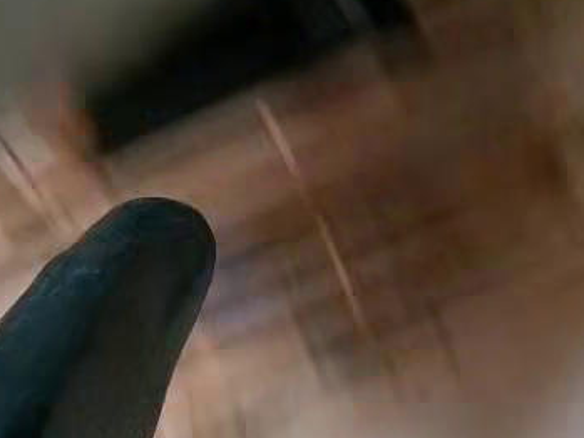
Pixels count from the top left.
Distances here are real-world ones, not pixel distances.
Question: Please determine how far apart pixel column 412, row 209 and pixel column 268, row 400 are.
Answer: Straight line: 12.4 in.

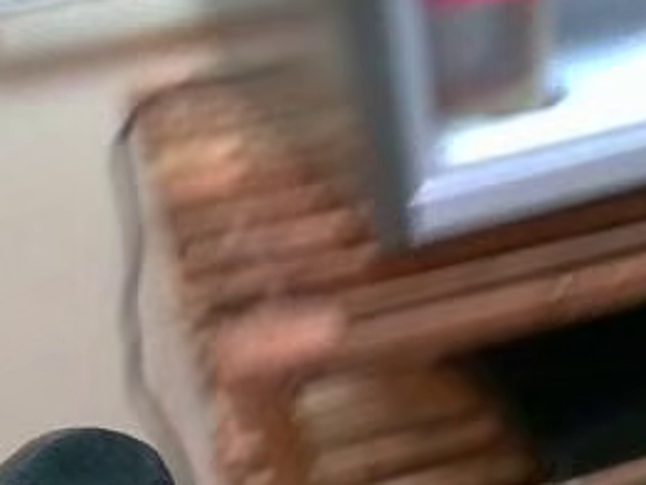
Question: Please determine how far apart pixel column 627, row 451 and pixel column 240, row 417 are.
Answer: Straight line: 10.3 in.

